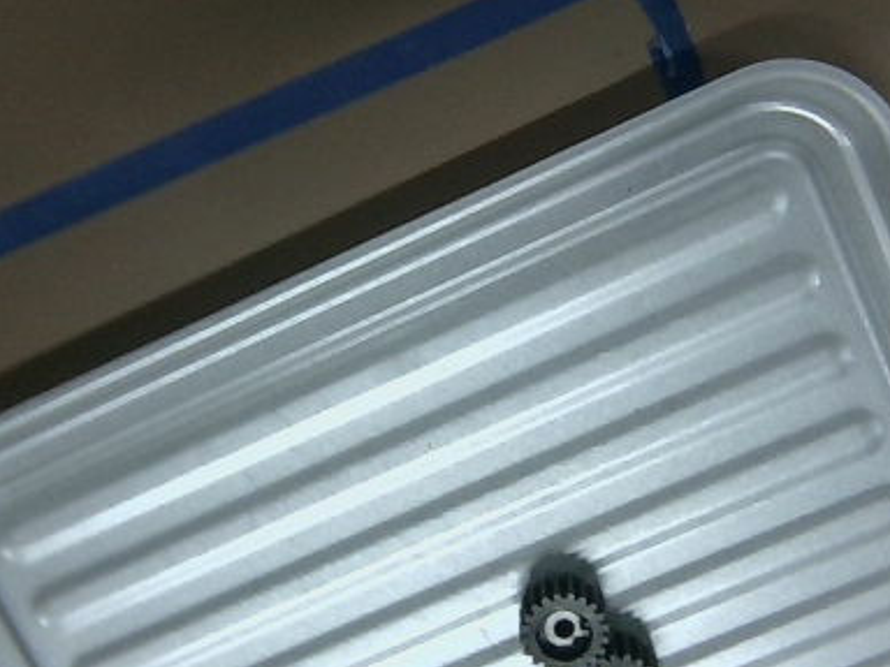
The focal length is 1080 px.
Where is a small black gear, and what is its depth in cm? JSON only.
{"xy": [562, 621], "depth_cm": 25.9}
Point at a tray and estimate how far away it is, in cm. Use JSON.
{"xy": [687, 360], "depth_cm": 25.4}
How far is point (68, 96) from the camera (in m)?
0.247
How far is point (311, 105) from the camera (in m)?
0.246
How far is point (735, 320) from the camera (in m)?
0.252
